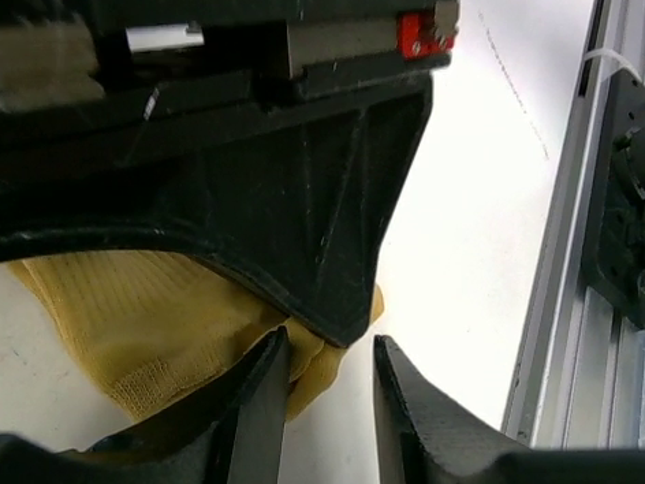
> does the mustard-yellow sock seen at (151, 324) fall within 31 mm of gripper tips
(yes/no)
no
